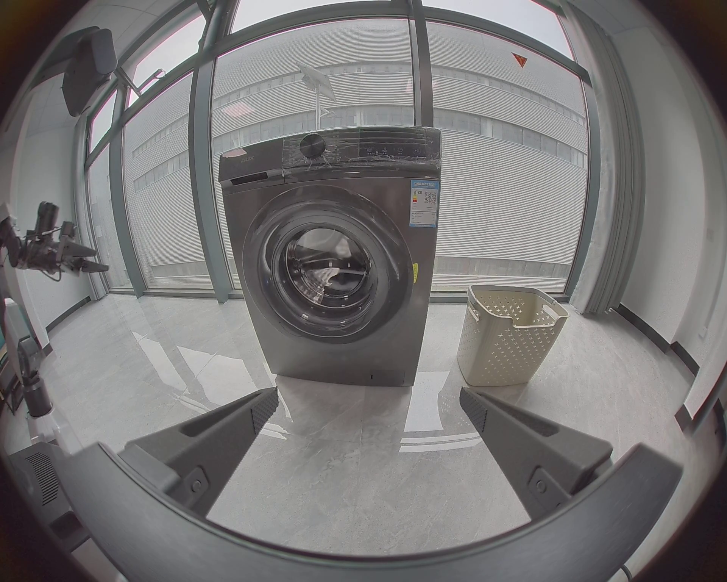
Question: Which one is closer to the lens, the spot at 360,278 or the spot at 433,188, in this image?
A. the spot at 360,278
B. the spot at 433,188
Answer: B

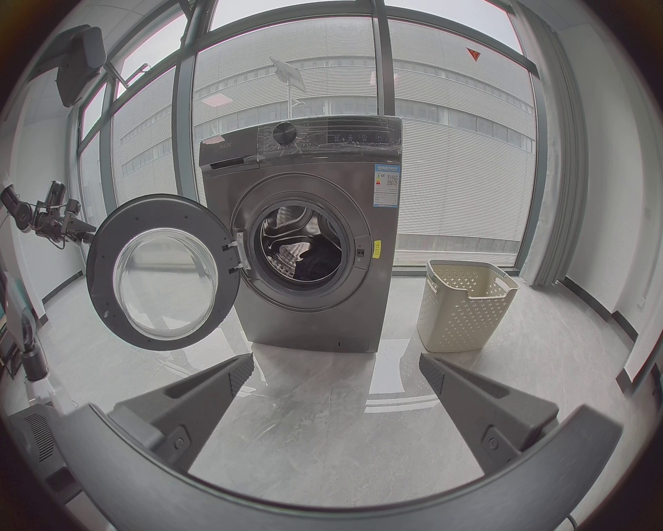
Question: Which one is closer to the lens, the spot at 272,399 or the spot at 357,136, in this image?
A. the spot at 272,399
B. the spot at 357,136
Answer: B

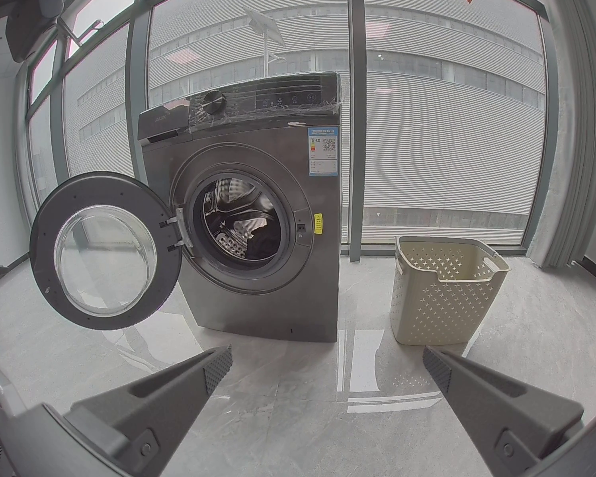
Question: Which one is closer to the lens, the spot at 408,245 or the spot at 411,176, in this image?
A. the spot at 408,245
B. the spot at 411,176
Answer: A

